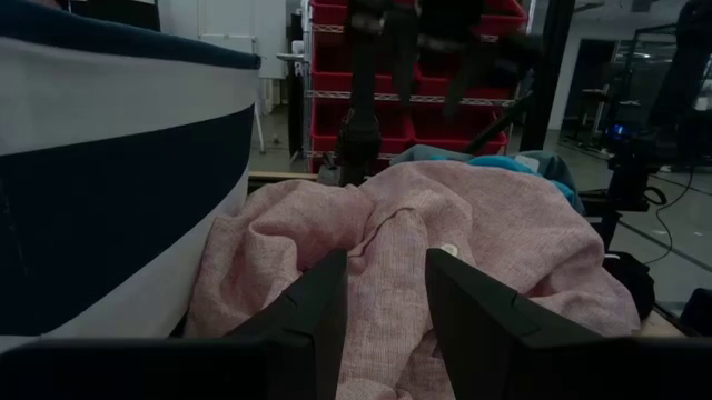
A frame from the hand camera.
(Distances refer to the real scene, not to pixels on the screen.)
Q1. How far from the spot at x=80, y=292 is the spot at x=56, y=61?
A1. 3.3 inches.

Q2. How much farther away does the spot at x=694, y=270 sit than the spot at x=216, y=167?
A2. 87.7 inches.

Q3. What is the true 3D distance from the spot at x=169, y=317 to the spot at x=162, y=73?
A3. 5.6 inches.

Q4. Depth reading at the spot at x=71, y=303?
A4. 5.3 inches.

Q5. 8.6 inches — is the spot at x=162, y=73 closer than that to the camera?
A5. Yes.

